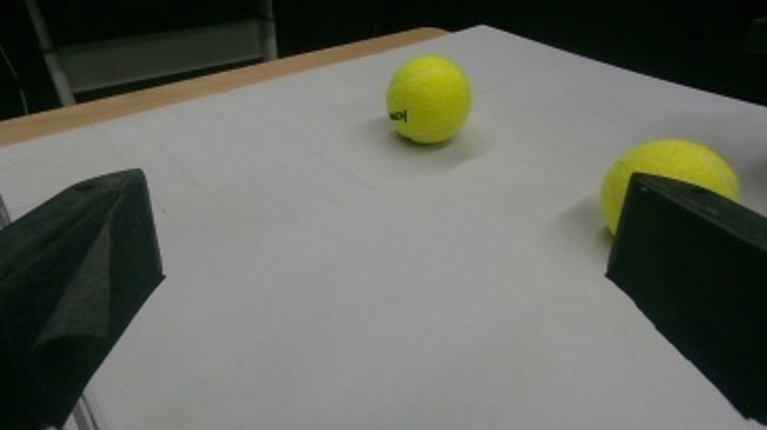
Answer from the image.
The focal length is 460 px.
narrower than 2 in, the tennis ball at (428, 91)? Yes or no? No
